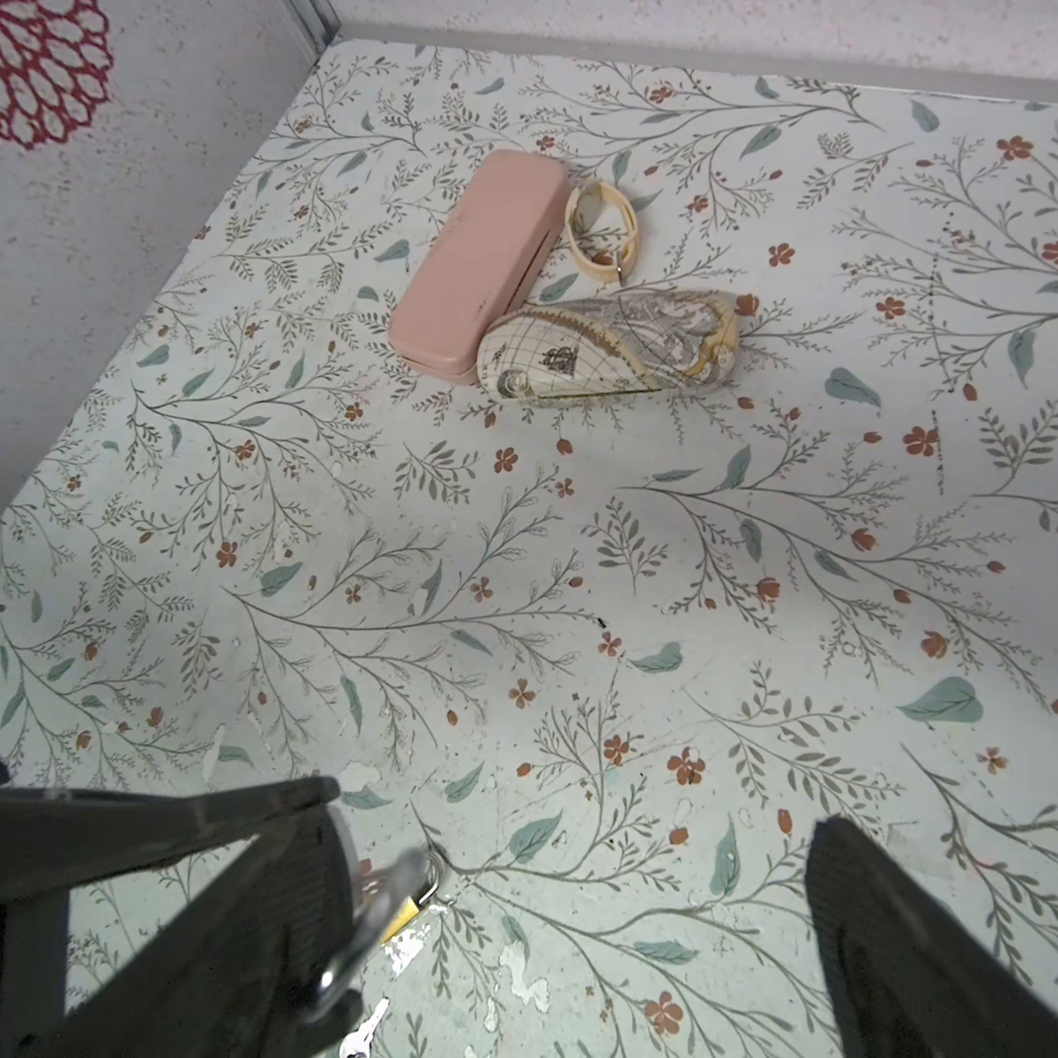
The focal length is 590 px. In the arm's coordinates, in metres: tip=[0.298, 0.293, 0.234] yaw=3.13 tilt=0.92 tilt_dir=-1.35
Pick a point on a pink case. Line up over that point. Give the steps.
Pink case: at (497, 236)
Going straight down, the gripper lands at: (690, 814)
Offset right in the image ≈ -0.094 m
Offset up in the image ≈ 0.334 m
Image right, in the arm's axes = (cos(yaw), sin(yaw)) = (cos(3.13), sin(3.13)) = (-1.000, 0.012)
Image up, in the arm's axes = (-sin(yaw), cos(yaw)) = (-0.012, -1.000)
Move = offset right × image right + offset up × image up = -0.094 × (-1.000, 0.012) + 0.334 × (-0.012, -1.000) = (0.090, -0.335) m
Target = tip + move = (0.298, 0.293) + (0.090, -0.335) = (0.388, -0.042) m
Distance to move = √(0.090² + (-0.335)²) = 0.347 m
Already lined up (within 0.02 m)? 0.347 ≥ 0.02, so no
